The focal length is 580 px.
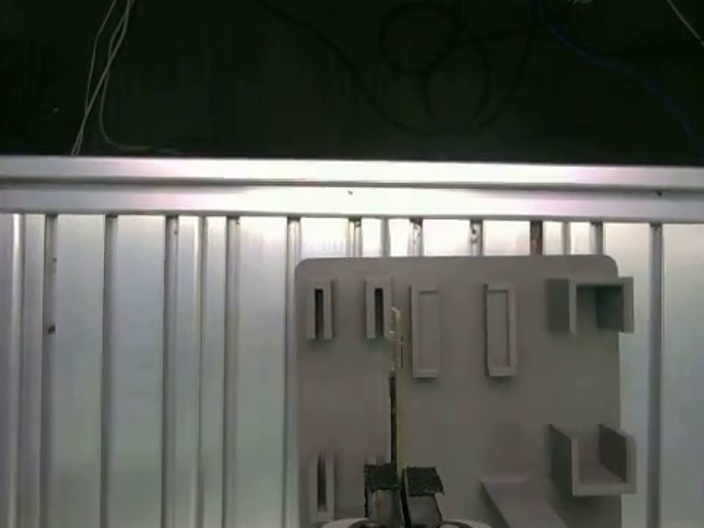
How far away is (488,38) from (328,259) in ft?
3.31

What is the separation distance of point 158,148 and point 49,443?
3.044ft

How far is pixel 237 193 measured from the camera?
382mm

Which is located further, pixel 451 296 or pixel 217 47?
pixel 217 47

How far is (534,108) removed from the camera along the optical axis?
1212 millimetres

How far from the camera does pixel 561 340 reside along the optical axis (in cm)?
37.0

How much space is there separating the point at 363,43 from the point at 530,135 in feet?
1.31

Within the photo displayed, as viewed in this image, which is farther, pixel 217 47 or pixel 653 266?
pixel 217 47

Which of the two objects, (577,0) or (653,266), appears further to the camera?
(577,0)

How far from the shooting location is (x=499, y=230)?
37.9cm

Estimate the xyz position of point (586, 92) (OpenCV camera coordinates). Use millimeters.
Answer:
(494, -361, 1212)

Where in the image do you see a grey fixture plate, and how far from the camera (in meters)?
(461,405), 0.369 meters

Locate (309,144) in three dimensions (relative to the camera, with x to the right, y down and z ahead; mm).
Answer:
(-88, -249, 1210)

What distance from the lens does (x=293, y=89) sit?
1214 mm

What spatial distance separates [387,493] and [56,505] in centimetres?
32.3

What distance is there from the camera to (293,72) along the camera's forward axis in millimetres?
1215

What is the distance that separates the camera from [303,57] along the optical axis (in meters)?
1.22

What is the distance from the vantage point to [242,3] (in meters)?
1.22
